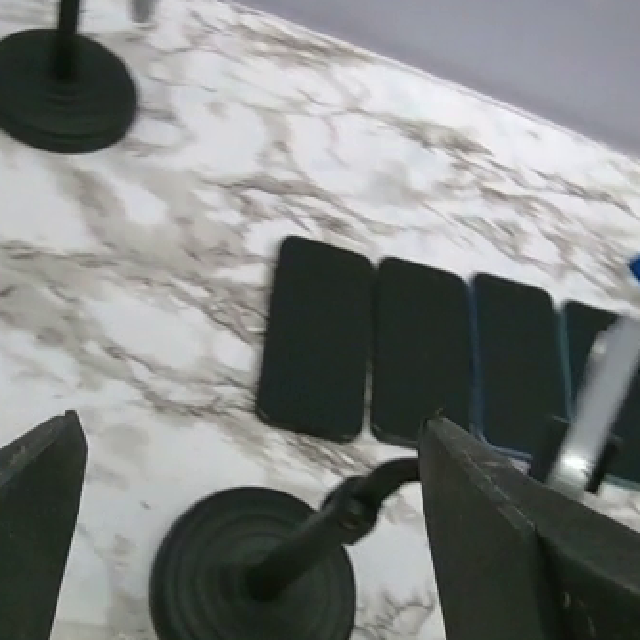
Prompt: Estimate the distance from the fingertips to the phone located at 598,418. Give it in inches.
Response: 3.7 inches.

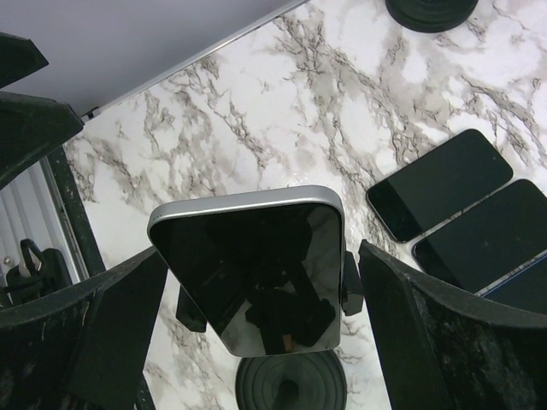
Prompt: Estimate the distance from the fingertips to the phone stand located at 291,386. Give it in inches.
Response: 9.2 inches.

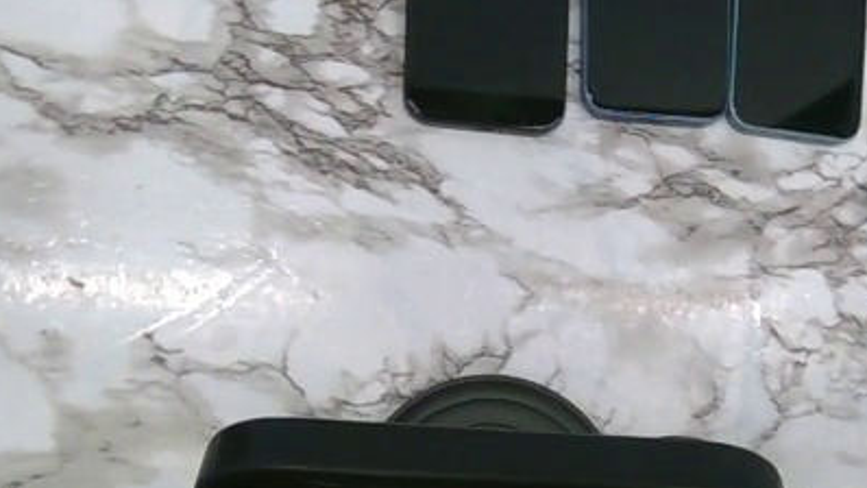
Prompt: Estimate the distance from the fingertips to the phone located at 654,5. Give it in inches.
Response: 12.0 inches.

